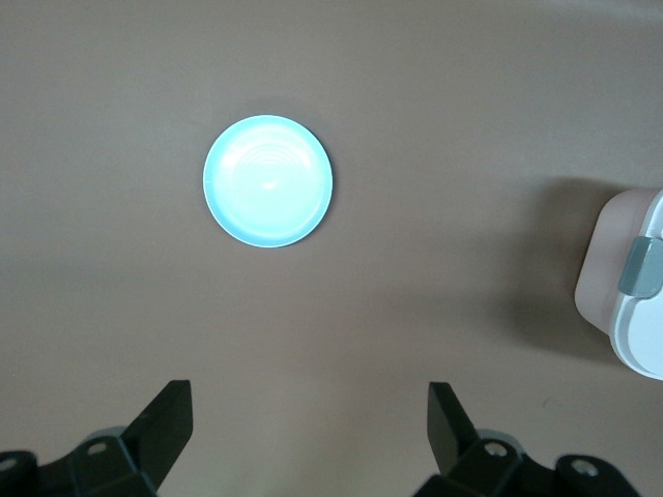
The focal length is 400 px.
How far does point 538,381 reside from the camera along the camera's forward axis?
61.2 centimetres

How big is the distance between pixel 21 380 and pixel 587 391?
907 mm

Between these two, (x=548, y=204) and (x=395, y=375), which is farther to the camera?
(x=395, y=375)

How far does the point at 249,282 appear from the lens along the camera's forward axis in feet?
2.00

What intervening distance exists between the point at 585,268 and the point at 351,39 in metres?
0.45

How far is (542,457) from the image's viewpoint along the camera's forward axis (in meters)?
0.63

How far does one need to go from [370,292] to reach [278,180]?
0.699ft

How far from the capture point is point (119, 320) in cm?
63.2

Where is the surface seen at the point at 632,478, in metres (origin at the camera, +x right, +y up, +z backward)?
(0.469, -0.356, -0.629)

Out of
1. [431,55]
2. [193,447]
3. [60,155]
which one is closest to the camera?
[431,55]

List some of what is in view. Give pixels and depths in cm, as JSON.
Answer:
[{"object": "light blue plate", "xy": [268, 181], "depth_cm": 57.8}, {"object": "white lidded box", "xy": [634, 311], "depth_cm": 43.1}]

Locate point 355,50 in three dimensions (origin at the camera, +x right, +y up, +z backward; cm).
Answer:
(2.9, 27.9, -54.9)

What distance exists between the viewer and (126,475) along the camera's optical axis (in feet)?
0.29

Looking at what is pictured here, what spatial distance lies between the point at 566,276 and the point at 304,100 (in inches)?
17.97

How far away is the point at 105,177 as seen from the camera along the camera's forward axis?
596mm

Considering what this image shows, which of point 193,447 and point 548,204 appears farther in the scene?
point 193,447

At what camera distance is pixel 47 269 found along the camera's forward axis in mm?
625

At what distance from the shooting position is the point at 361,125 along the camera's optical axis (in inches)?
22.27
